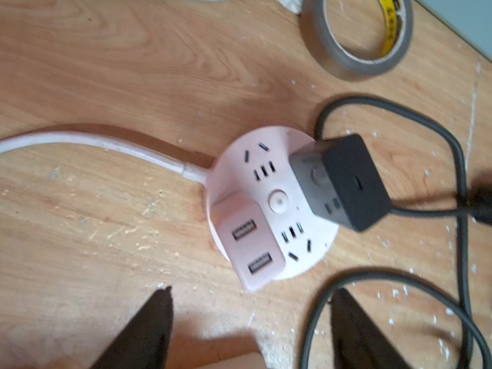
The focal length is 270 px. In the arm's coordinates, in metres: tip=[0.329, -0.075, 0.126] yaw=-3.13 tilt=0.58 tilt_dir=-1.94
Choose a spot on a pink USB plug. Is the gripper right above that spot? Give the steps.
Pink USB plug: at (249, 245)
Spot straight below the gripper: (227, 263)
Gap right in the image ≈ 0.011 m
Gap up in the image ≈ 0.008 m
Image right, in the arm's axes = (cos(yaw), sin(yaw)) = (cos(-3.13), sin(-3.13)) = (-1.000, -0.012)
Image up, in the arm's axes = (-sin(yaw), cos(yaw)) = (0.012, -1.000)
Move = gap right × image right + gap up × image up = 0.011 × (-1.000, -0.012) + 0.008 × (0.012, -1.000) = (-0.011, -0.008) m
Goal = tip + move = (0.329, -0.075) + (-0.011, -0.008) = (0.318, -0.083) m
Length of the move = √((-0.011)² + (-0.008)²) = 0.014 m
Lined up (within 0.02 m)? 0.014 < 0.02, so yes
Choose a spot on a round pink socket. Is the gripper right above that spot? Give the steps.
Round pink socket: at (273, 203)
Spot straight below the gripper: (227, 263)
Gap right in the image ≈ 0.039 m
Gap up in the image ≈ 0.023 m
Image right, in the arm's axes = (cos(yaw), sin(yaw)) = (cos(-3.13), sin(-3.13)) = (-1.000, -0.012)
Image up, in the arm's axes = (-sin(yaw), cos(yaw)) = (0.012, -1.000)
Move = gap right × image right + gap up × image up = 0.039 × (-1.000, -0.012) + 0.023 × (0.012, -1.000) = (-0.039, -0.023) m
Goal = tip + move = (0.329, -0.075) + (-0.039, -0.023) = (0.290, -0.098) m
Length of the move = √((-0.039)² + (-0.023)²) = 0.045 m
Lined up (within 0.02 m)? 0.045 ≥ 0.02, so no
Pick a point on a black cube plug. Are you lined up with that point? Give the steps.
Black cube plug: at (339, 184)
Spot straight below the gripper: (227, 263)
Gap right in the image ≈ 0.059 m
Gap up in the image ≈ 0.036 m
Image right, in the arm's axes = (cos(yaw), sin(yaw)) = (cos(-3.13), sin(-3.13)) = (-1.000, -0.012)
Image up, in the arm's axes = (-sin(yaw), cos(yaw)) = (0.012, -1.000)
Move = gap right × image right + gap up × image up = 0.059 × (-1.000, -0.012) + 0.036 × (0.012, -1.000) = (-0.059, -0.037) m
Goal = tip + move = (0.329, -0.075) + (-0.059, -0.037) = (0.270, -0.112) m
Length of the move = √((-0.059)² + (-0.037)²) = 0.070 m
Lined up (within 0.02 m)? 0.070 ≥ 0.02, so no
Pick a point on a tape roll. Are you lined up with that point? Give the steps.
Tape roll: at (355, 11)
Spot straight below the gripper: (227, 263)
Gap right in the image ≈ 0.127 m
Gap up in the image ≈ 0.176 m
Image right, in the arm's axes = (cos(yaw), sin(yaw)) = (cos(-3.13), sin(-3.13)) = (-1.000, -0.012)
Image up, in the arm's axes = (-sin(yaw), cos(yaw)) = (0.012, -1.000)
Move = gap right × image right + gap up × image up = 0.127 × (-1.000, -0.012) + 0.176 × (0.012, -1.000) = (-0.125, -0.178) m
Goal = tip + move = (0.329, -0.075) + (-0.125, -0.178) = (0.204, -0.253) m
Length of the move = √((-0.125)² + (-0.178)²) = 0.218 m
Lined up (within 0.02 m)? 0.218 ≥ 0.02, so no
